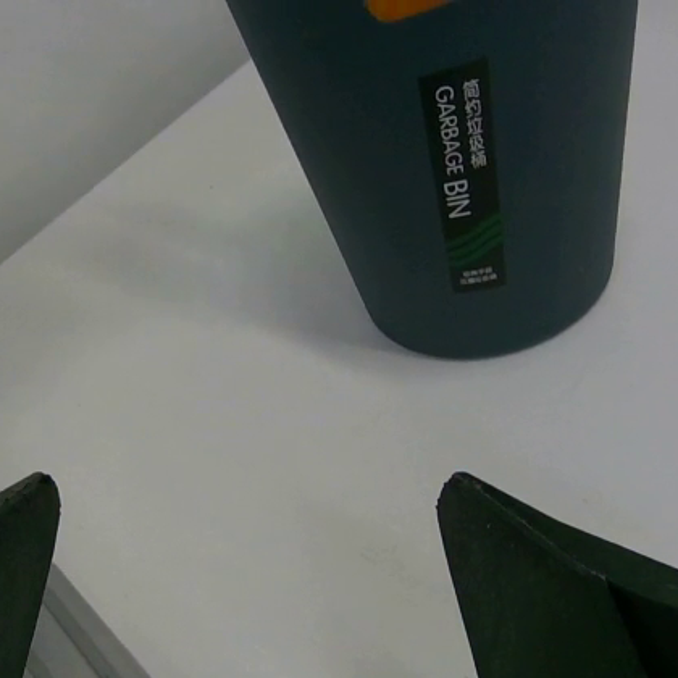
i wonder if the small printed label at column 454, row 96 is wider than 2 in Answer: no
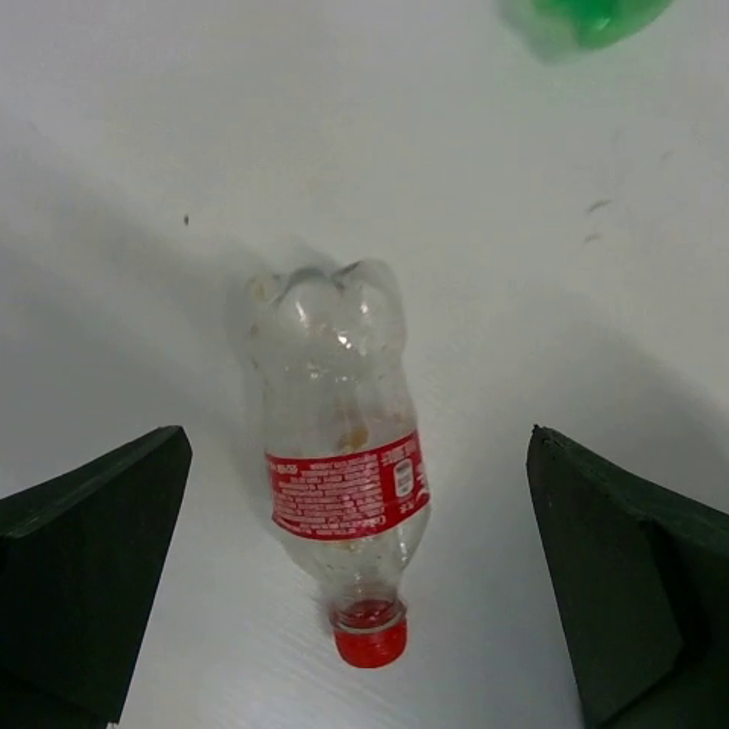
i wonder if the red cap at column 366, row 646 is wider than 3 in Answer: no
